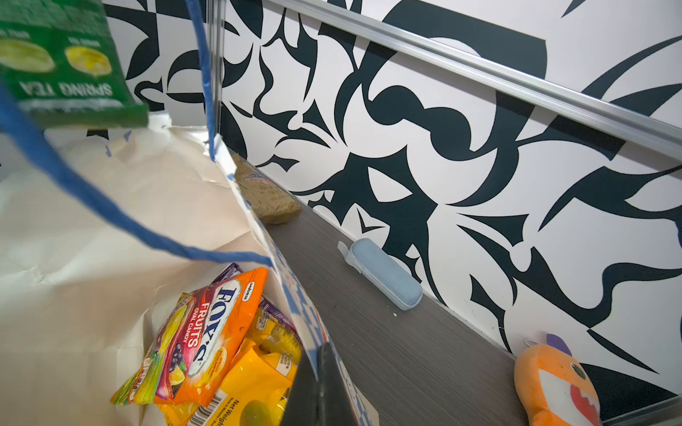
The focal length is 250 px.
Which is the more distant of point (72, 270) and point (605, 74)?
Between point (605, 74) and point (72, 270), the one that lies farther from the camera is point (605, 74).
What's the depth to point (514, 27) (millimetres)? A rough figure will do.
In camera coordinates, point (514, 27) has a depth of 389 millimeters.
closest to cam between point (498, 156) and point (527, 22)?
Of point (498, 156) and point (527, 22), nearest the camera position is point (527, 22).
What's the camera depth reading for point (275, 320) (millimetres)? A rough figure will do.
From the look of it, point (275, 320) is 243 millimeters from the camera.
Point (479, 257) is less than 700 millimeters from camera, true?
yep
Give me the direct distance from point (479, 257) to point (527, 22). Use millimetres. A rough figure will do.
The Euclidean distance from point (479, 257) to point (527, 22) measures 381 millimeters.
